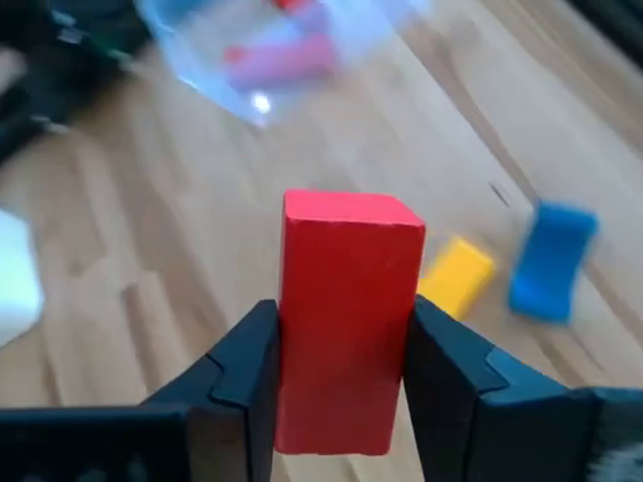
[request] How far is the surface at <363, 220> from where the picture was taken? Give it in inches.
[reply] Estimated at 3.6 inches.
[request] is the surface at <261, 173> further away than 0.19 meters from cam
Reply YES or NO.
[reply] YES
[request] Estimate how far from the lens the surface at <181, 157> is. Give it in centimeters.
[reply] About 38.3 centimeters.
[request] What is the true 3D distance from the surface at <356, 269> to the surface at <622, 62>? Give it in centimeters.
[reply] About 28.9 centimeters.
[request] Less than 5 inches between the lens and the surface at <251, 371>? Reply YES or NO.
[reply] YES
